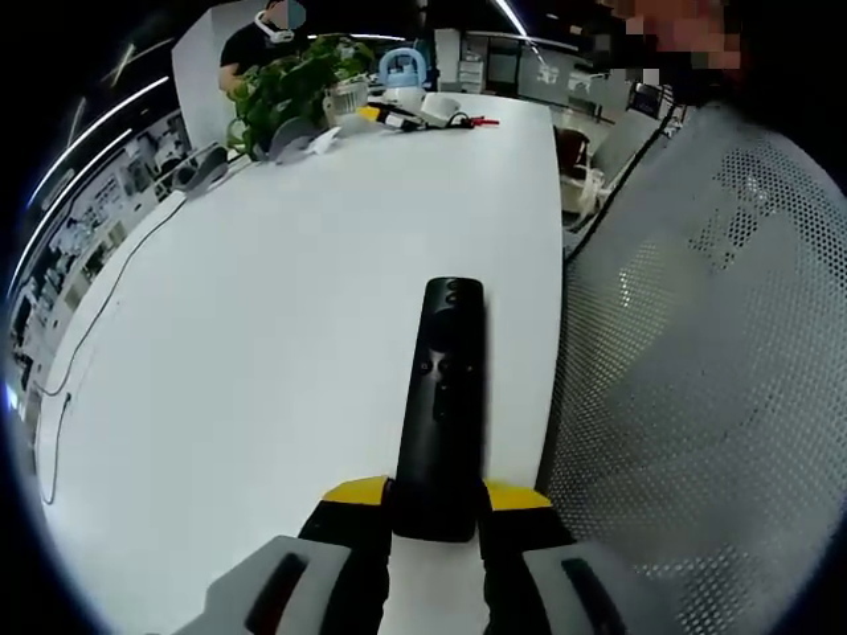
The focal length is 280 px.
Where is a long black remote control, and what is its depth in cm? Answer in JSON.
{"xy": [437, 488], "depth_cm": 10.0}
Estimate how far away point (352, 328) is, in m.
0.173
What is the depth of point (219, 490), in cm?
11.0
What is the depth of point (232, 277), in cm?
21.0
